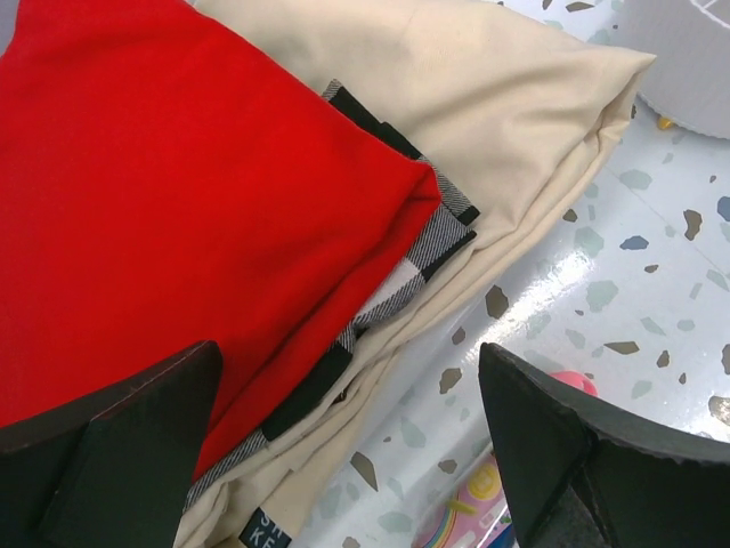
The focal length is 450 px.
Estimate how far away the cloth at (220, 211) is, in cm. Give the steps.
Real size ≈ 16.3 cm
Endpoints: (220, 25), (220, 459)
Size in pixels = 459 − 25 = 434 px
Depth = focal length × real size ÷ size in pixels = 450 × 16.3 ÷ 434 = 16.9 cm
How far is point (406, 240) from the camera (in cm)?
15.4
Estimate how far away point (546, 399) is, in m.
0.094
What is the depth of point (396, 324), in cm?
16.5
